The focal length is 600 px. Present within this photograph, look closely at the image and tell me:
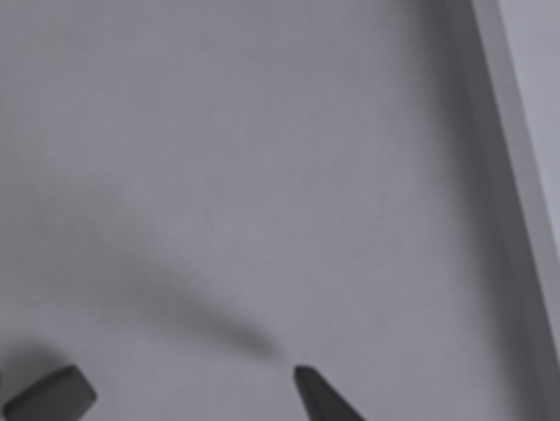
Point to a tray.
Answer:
[26,174]

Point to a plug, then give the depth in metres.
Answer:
(43, 411), 0.120 metres

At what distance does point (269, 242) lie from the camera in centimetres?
13.8

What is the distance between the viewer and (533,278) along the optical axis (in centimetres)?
14.3

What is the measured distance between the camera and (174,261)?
134 mm

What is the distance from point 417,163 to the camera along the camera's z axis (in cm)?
14.5

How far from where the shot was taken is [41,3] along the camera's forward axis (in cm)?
12.6

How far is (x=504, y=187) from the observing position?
14.3cm
